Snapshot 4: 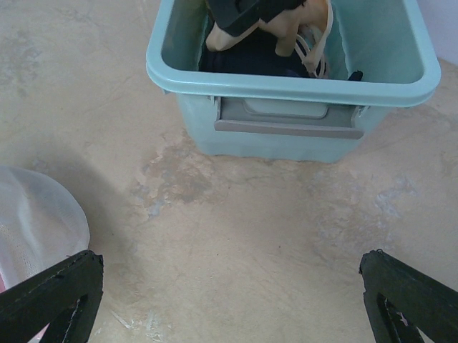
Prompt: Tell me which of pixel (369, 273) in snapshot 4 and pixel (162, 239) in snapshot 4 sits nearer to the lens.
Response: pixel (369, 273) in snapshot 4

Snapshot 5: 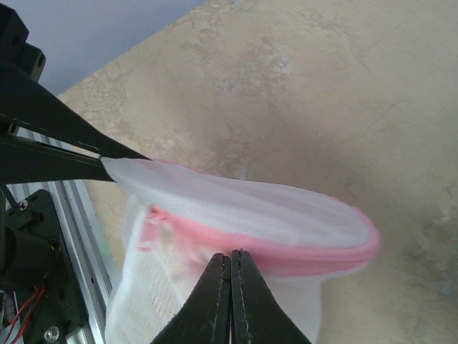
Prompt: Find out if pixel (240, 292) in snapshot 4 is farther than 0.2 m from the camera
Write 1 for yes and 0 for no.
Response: 1

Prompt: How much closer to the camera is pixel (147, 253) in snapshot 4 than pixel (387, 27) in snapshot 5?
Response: 0.103 m

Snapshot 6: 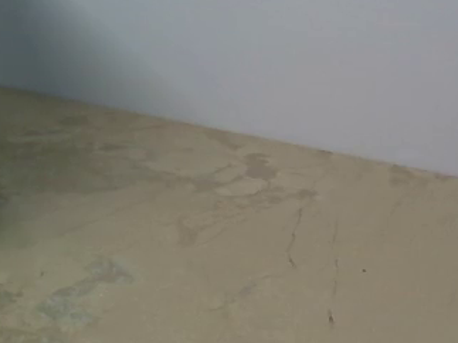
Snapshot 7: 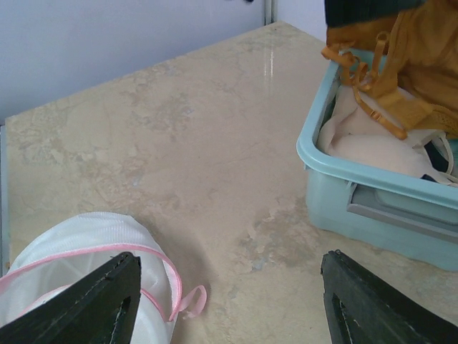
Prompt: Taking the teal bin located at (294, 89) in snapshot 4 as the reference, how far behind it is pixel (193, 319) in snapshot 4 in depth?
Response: approx. 0.064 m

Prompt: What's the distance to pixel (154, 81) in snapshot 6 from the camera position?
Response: approx. 0.534 m

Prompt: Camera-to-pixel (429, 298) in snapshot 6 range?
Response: approx. 0.323 m

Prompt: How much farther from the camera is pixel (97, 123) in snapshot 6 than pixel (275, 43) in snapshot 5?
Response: 0.103 m

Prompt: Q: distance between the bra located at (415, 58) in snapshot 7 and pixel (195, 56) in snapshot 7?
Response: approx. 0.484 m

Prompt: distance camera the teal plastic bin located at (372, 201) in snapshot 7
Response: approx. 0.234 m

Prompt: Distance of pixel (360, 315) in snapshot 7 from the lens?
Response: approx. 0.067 m

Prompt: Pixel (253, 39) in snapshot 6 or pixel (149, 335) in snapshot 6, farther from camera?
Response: pixel (253, 39) in snapshot 6

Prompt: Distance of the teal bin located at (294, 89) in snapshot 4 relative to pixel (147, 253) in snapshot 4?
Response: approx. 0.209 m

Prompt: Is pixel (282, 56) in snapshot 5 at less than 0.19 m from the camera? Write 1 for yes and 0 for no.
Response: 0

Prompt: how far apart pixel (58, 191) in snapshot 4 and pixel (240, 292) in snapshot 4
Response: approx. 0.207 m

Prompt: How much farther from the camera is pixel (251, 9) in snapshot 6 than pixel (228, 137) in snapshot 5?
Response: 0.107 m

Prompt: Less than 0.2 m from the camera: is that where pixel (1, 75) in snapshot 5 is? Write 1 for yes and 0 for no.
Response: 1

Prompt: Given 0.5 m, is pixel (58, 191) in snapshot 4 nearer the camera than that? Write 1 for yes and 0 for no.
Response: 1

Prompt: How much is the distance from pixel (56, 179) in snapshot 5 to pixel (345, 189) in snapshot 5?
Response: approx. 0.273 m

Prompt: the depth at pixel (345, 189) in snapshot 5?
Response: approx. 0.305 m

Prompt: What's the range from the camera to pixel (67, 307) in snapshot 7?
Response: approx. 0.060 m

